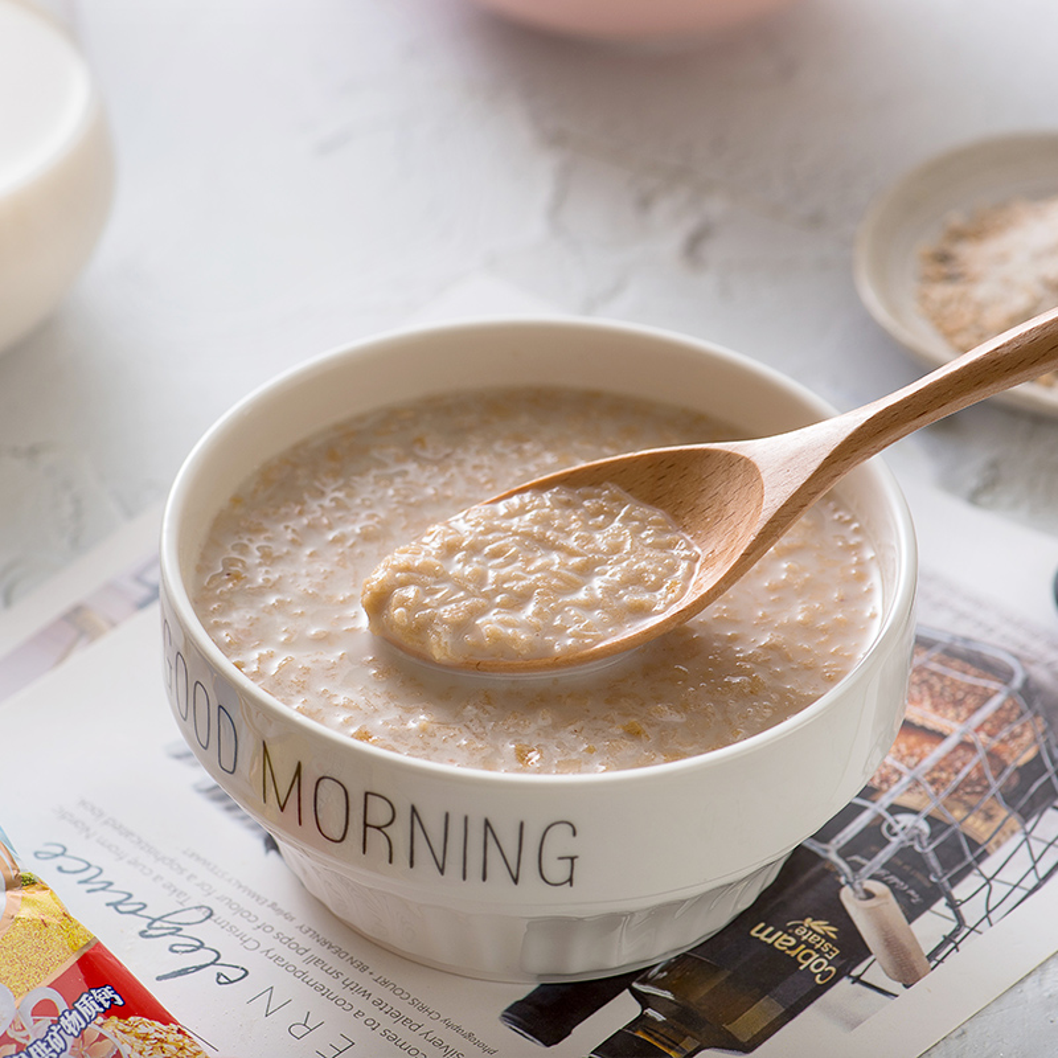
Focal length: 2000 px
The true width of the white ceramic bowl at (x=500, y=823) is 120mm.
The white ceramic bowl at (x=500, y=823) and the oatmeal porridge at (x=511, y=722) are 30mm apart.
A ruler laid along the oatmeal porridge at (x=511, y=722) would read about 124mm.
